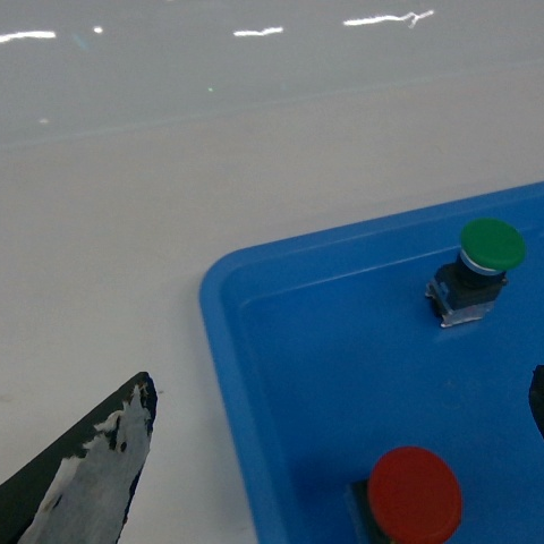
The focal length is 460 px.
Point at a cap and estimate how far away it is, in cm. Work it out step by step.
Location: (416, 494)
Edge pixels: (367, 495), (461, 495)
Apparent size = 461 - 367 = 94 px
Real size ≈ 3.9 cm
Depth = focal length * real size / apparent size = 460 * 3.9 / 94 = 19.1 cm
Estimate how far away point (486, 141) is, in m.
0.460
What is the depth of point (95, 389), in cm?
28.1
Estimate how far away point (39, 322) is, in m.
0.307
